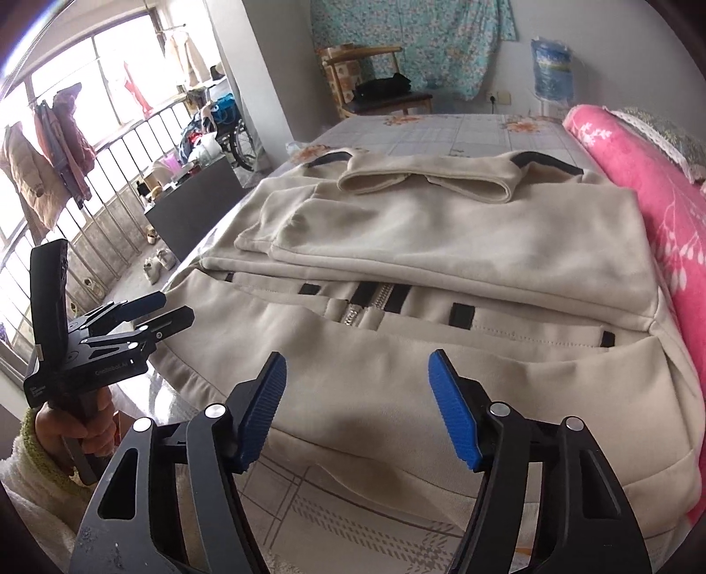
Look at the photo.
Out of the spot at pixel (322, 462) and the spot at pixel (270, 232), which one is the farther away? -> spot at pixel (270, 232)
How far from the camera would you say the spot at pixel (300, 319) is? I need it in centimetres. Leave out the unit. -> 18.6
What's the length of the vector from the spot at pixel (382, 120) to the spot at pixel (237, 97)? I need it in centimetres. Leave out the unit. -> 153.2
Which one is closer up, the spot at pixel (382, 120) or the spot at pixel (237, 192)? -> spot at pixel (382, 120)
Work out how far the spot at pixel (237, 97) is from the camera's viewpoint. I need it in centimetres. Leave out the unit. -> 139.7
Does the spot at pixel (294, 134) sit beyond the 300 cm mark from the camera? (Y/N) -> N
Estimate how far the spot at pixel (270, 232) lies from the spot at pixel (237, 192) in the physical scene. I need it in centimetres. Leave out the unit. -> 130.3
